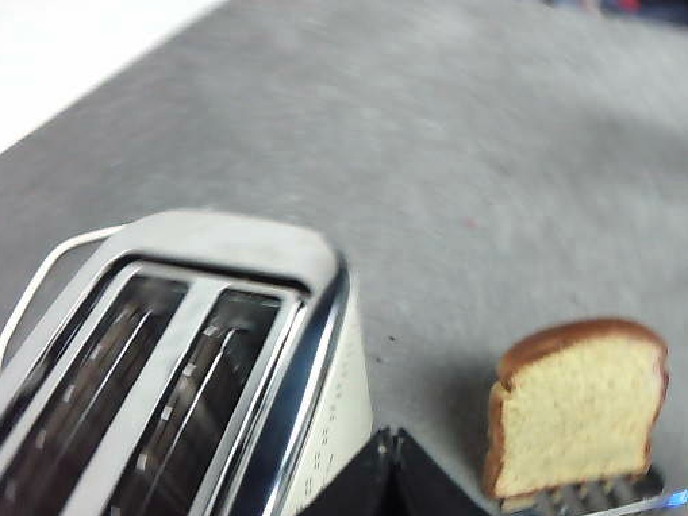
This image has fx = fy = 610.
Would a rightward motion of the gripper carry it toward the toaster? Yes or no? no
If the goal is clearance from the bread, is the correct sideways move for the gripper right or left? left
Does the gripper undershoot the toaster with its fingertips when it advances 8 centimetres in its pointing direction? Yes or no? yes
